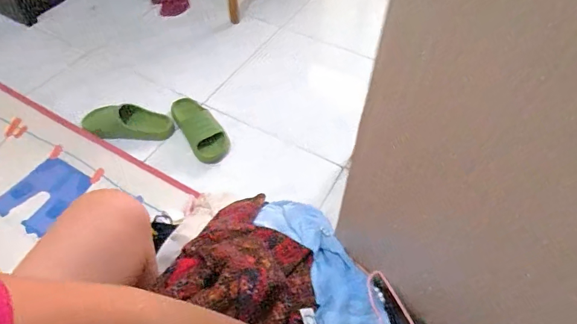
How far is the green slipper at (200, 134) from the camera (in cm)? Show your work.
Opposite edges: (182, 98), (220, 160)
True size parallel to the image plane ≈ 21.1 cm
Size in pixels = √((220 - 182)² + (160 - 98)²) = 73 px
Focal length ≈ 400 px
Distance = focal length · true size / size in pixels = 400 · 21.1 / 73 = 115.6 cm
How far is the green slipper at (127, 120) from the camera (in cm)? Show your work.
Opposite edges: (80, 122), (174, 126)
True size parallel to the image plane ≈ 27.0 cm
Size in pixels = √((174 - 80)² + (126 - 122)²) = 94 px
Distance = focal length · true size / size in pixels = 400 · 27.0 / 94 = 114.9 cm
